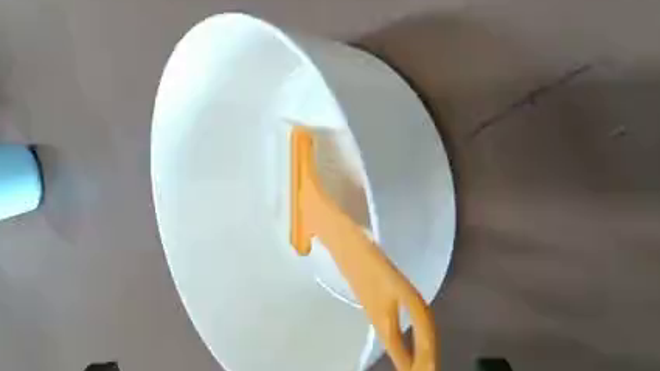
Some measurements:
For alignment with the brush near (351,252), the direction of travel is right.
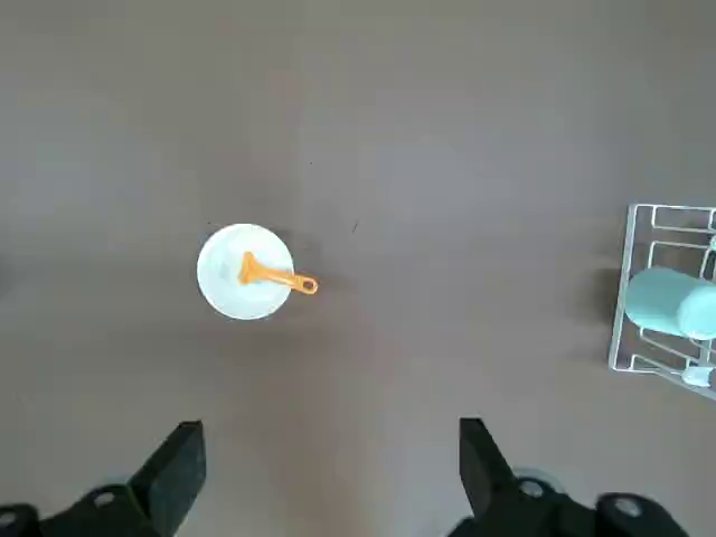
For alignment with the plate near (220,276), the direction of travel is left.
